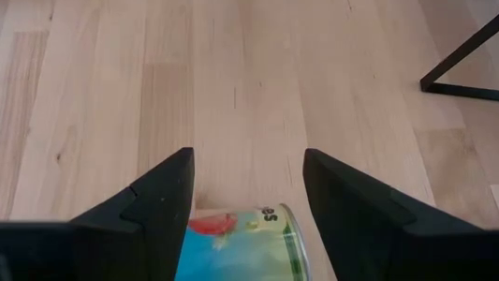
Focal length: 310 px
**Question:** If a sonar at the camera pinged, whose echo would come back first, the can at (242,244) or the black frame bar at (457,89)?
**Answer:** the can

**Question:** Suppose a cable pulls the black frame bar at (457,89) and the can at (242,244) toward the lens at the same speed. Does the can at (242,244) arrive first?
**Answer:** yes

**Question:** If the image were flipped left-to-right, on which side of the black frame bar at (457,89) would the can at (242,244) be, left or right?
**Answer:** right

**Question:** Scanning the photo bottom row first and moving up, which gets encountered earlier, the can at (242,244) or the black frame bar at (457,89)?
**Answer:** the can

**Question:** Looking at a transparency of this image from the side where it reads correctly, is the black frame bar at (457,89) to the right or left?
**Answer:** right

